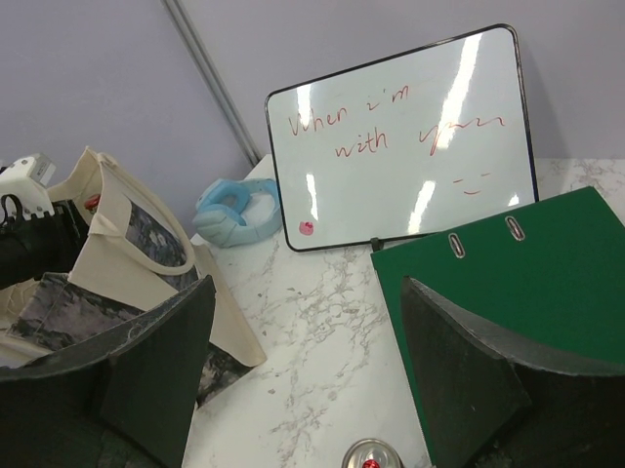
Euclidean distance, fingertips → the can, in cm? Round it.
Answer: 25
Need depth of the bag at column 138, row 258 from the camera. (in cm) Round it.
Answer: 48
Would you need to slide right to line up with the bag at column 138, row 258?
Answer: no
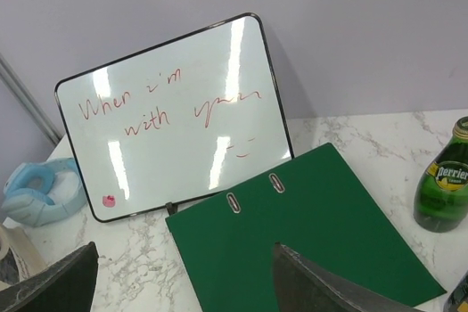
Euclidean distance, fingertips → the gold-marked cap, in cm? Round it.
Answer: 42
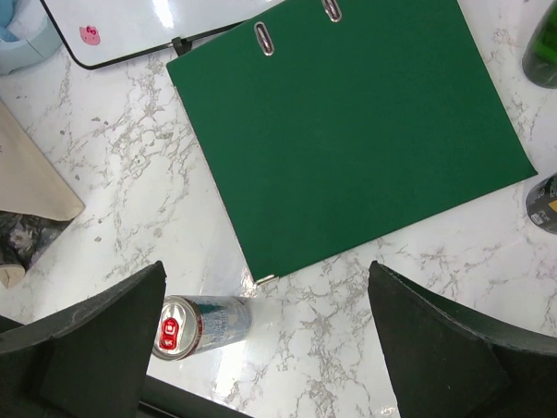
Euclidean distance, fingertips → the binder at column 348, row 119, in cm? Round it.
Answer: 29
